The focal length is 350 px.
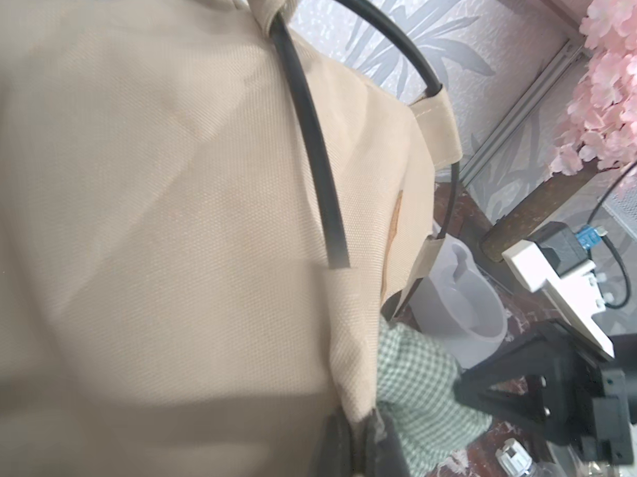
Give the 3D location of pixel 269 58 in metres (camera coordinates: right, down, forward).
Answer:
(-0.015, -0.053, 0.112)

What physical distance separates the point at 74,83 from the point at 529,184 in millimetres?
912

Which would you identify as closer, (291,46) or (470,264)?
(291,46)

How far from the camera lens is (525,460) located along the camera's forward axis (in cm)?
38.2

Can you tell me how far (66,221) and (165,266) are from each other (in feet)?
0.080

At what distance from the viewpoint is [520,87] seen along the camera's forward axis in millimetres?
741

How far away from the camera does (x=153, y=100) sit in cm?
10.1

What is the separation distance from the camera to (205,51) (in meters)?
0.109

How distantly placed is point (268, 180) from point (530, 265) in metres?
0.213

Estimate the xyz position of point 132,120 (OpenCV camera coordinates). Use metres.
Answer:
(-0.049, -0.029, 0.100)

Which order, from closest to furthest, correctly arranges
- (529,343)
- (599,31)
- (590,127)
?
(529,343)
(599,31)
(590,127)

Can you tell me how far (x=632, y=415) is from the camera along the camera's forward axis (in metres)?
0.210

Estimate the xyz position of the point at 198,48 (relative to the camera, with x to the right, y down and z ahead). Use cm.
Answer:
(-3.5, -5.4, 11.0)

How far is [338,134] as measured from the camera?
4.70 inches

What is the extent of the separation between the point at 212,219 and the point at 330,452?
2.43 inches

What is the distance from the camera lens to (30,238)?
0.303ft

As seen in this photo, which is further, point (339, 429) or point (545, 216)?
point (545, 216)

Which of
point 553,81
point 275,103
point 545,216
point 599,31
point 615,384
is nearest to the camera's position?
point 275,103

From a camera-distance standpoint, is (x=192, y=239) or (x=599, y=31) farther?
(x=599, y=31)

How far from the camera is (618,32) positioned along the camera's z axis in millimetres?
395

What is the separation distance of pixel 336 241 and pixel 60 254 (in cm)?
6.7

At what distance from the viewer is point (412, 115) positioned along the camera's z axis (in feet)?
0.526

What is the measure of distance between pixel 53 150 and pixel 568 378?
293 mm
